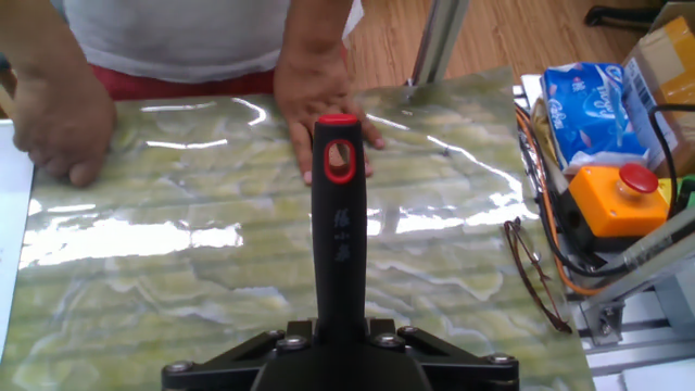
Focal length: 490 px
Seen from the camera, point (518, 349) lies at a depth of 51 centimeters.
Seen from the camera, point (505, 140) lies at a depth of 63 centimeters.
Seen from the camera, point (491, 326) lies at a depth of 52 centimeters.
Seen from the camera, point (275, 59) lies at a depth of 67 centimeters.
